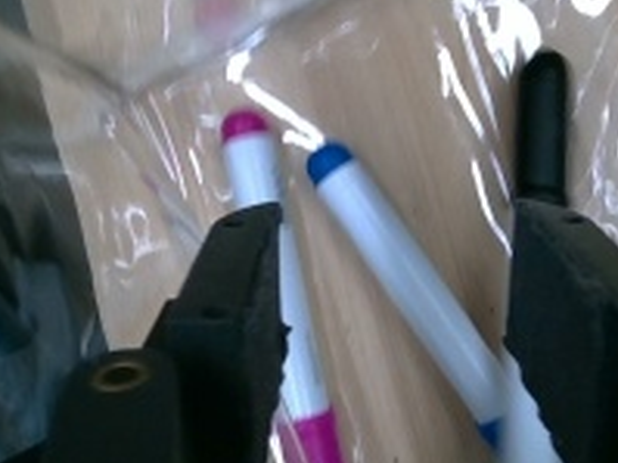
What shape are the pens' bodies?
Long, straight cylinders

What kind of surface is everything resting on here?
It's a light wood-look surface with clear, shiny plastic over it.

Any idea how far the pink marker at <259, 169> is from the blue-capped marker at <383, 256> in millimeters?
~45 millimetres

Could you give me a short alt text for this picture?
A dark two-fingered gripper hovers over white-bodied markers with pink, blue and black ends.

